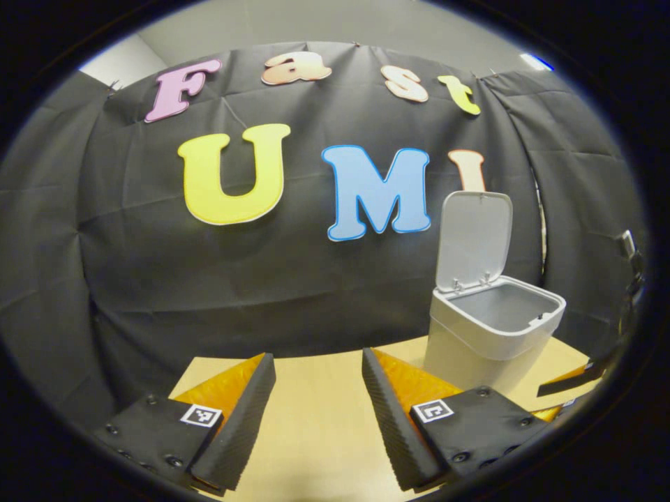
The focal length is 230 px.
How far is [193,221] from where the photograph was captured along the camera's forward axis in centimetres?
57.4

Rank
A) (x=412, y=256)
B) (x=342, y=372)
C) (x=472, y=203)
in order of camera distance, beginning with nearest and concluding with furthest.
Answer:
1. (x=472, y=203)
2. (x=342, y=372)
3. (x=412, y=256)

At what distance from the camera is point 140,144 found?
19.19 inches

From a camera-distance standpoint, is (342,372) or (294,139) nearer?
(342,372)

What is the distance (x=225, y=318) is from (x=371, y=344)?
0.52 meters

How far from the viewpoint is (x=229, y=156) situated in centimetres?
58.0

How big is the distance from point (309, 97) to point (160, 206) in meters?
0.66

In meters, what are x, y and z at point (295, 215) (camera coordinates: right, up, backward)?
(-0.115, 0.119, -0.642)

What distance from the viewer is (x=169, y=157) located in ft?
1.73

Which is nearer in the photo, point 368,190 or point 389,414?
point 389,414

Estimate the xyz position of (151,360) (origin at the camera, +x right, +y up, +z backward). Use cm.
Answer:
(-72.7, -50.8, -56.3)

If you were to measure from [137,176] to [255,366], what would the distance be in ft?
2.74

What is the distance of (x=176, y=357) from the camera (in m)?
0.59

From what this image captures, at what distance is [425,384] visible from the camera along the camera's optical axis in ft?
0.28

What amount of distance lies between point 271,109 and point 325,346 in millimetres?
942

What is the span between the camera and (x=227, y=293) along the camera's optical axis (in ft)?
2.03

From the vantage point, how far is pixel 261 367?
0.11 meters

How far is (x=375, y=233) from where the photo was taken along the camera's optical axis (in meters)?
0.70

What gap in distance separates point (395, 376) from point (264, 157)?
68.9 cm

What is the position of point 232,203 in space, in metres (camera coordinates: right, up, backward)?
(-0.298, 0.161, -0.595)

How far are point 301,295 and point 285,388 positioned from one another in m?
0.32

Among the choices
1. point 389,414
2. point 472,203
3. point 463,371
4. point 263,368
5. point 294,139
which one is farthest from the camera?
point 294,139

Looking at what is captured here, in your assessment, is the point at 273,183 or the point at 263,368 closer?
the point at 263,368
